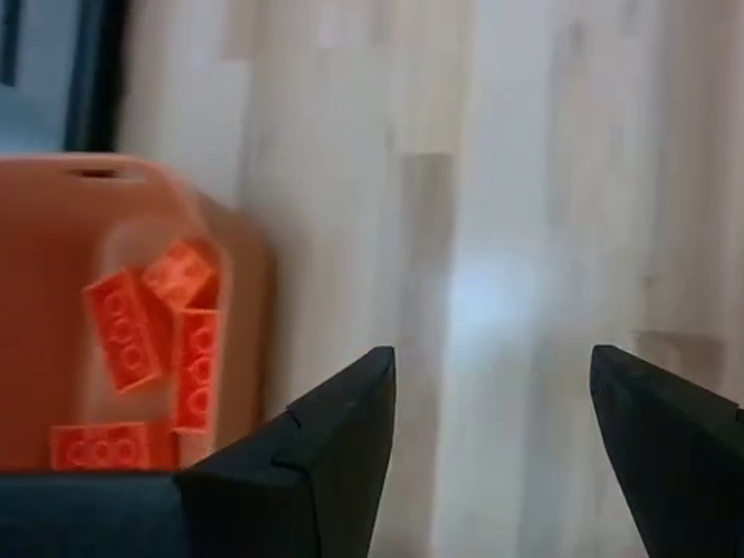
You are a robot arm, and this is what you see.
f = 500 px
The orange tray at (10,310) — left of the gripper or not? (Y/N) Y
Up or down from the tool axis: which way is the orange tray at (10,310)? down
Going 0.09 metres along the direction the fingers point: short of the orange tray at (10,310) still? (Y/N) Y
